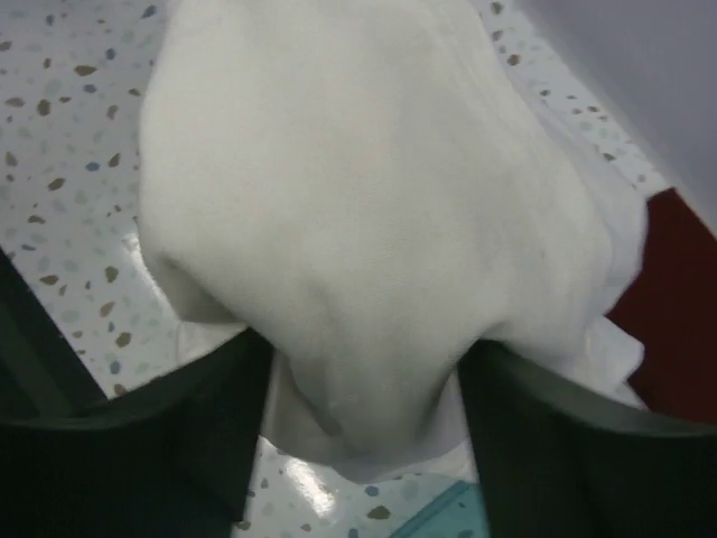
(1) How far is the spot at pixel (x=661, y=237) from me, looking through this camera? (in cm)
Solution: 55.1 centimetres
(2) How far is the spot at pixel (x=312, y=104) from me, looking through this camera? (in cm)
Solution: 11.3 centimetres
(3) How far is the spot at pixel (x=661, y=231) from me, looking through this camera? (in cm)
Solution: 55.2 centimetres
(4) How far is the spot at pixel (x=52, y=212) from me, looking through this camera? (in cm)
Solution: 51.0 centimetres
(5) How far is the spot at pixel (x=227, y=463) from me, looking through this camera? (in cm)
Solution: 10.1 centimetres
